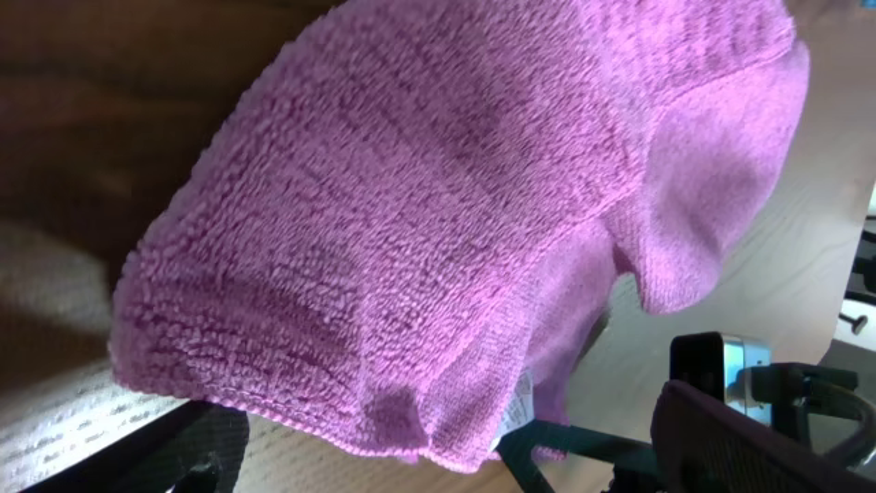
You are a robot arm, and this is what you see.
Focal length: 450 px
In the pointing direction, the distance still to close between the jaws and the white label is 5.9 centimetres.
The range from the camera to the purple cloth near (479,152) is 12.1 centimetres.
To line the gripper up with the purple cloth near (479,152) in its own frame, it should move 1.1 centimetres right and 4.2 centimetres up.
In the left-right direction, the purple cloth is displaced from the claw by 1.1 centimetres right.
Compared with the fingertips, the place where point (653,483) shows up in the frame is lower.
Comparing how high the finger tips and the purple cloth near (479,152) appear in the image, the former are lower.
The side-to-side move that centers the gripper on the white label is 3.1 centimetres right.
